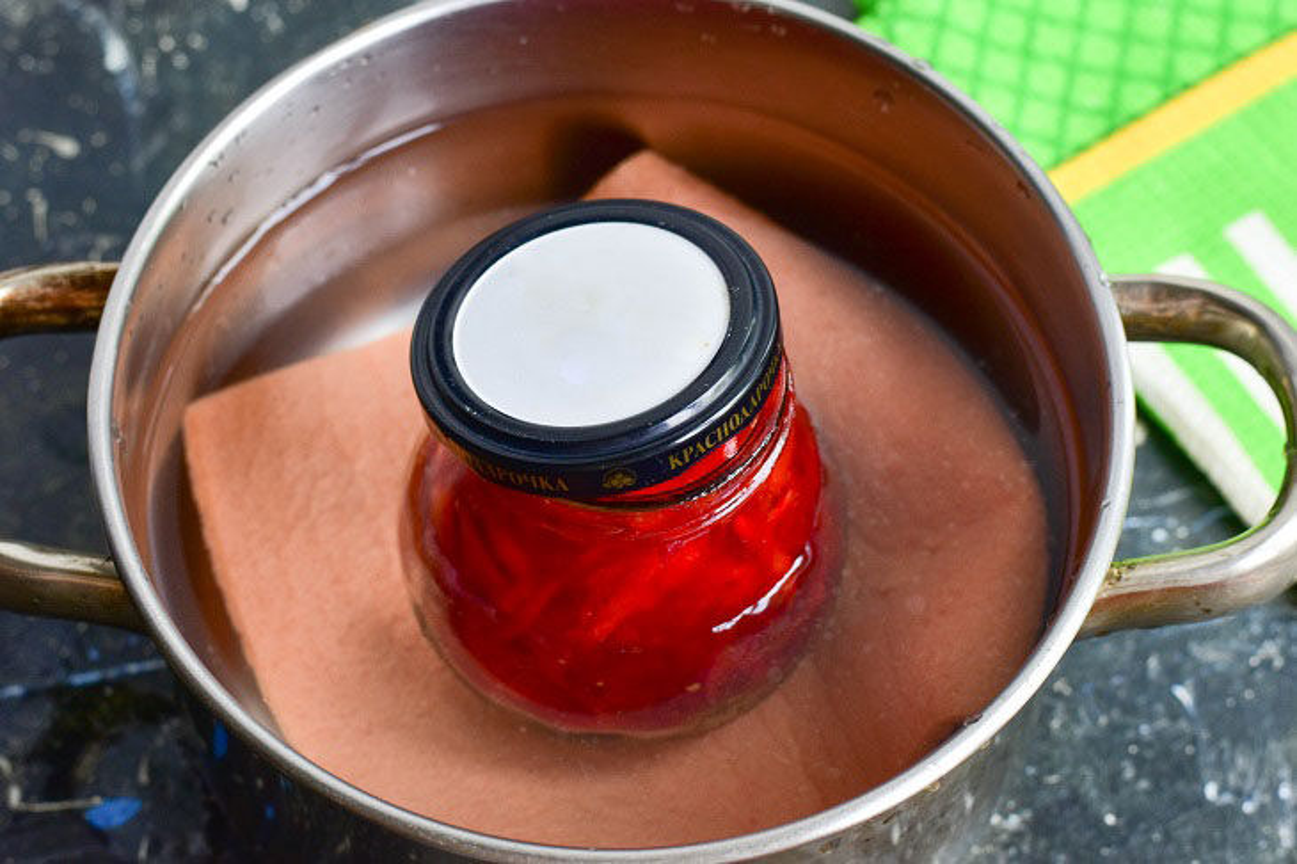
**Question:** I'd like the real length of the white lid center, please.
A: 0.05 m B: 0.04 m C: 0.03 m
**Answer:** A

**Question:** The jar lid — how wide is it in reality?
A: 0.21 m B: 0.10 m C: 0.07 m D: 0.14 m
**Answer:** C

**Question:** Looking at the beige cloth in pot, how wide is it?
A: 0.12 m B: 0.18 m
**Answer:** B

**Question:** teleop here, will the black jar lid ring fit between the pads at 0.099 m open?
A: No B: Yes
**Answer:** B

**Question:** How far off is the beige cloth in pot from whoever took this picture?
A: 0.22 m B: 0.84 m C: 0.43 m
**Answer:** C

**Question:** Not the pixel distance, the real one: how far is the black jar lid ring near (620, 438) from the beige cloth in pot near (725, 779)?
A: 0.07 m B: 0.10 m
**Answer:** B

